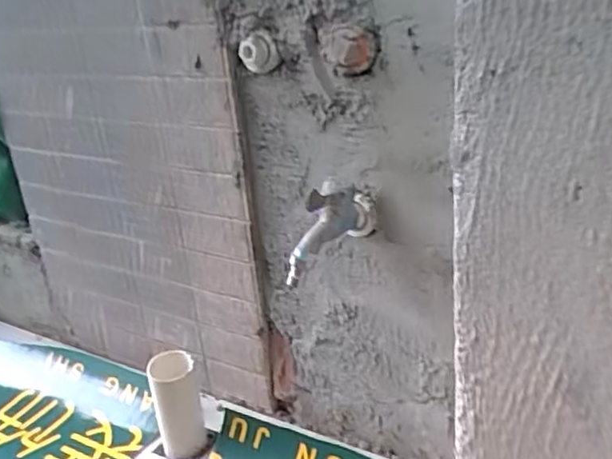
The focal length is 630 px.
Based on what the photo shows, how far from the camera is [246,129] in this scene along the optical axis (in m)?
0.60

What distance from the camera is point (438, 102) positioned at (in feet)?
1.61

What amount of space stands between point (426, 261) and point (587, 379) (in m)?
0.28

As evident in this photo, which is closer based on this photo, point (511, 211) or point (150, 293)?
point (511, 211)

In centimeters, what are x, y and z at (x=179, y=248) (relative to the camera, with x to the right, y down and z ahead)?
(-14.4, 2.2, 72.2)

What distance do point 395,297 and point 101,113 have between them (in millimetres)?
373

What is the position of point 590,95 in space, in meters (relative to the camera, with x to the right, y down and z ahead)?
(0.116, -0.055, 0.252)

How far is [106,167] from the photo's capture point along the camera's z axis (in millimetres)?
723

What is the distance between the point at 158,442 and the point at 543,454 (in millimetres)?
510

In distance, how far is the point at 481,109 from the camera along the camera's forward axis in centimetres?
27.7

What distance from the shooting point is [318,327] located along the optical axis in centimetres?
66.9

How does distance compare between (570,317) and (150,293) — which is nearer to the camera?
(570,317)

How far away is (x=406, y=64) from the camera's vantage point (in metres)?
0.50

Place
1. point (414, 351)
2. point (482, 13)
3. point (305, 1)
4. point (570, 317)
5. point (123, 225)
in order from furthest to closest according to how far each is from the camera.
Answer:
1. point (123, 225)
2. point (414, 351)
3. point (305, 1)
4. point (570, 317)
5. point (482, 13)

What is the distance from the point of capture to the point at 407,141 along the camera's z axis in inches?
21.01

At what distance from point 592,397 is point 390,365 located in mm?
343

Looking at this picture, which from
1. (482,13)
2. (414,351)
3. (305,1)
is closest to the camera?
(482,13)

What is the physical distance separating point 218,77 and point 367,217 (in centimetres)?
19.1

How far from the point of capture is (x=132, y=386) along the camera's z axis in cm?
77.5

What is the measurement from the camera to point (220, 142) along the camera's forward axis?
0.62 meters

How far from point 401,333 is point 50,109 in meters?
0.47

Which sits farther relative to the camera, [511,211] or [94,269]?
[94,269]

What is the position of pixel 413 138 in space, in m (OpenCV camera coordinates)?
(0.091, -0.077, 0.529)
